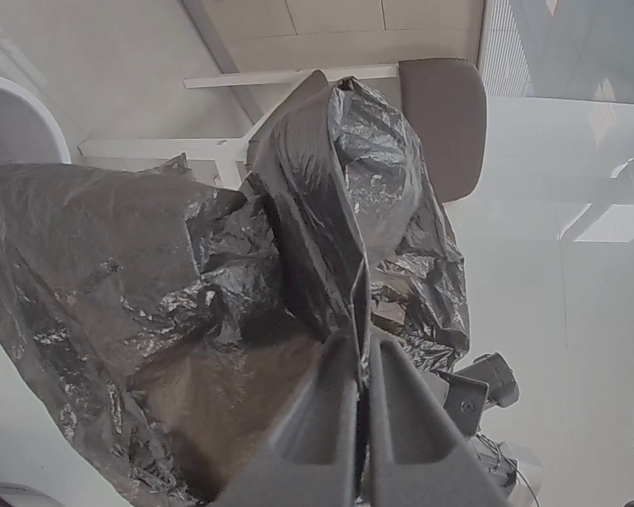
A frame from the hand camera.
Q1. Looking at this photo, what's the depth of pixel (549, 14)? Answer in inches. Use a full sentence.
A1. The range from the camera to pixel (549, 14) is 32.8 inches.

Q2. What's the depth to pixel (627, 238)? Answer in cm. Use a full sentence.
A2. Pixel (627, 238) has a depth from the camera of 101.6 centimeters.

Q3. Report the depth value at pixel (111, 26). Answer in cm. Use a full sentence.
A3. Relative to the camera, pixel (111, 26) sits at a depth of 56.2 centimeters.

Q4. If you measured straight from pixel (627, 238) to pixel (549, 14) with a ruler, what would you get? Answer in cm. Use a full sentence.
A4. A string stretched from pixel (627, 238) to pixel (549, 14) would measure 93.7 centimeters.

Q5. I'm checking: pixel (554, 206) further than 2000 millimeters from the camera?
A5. nope

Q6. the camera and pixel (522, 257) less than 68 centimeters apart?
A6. nope

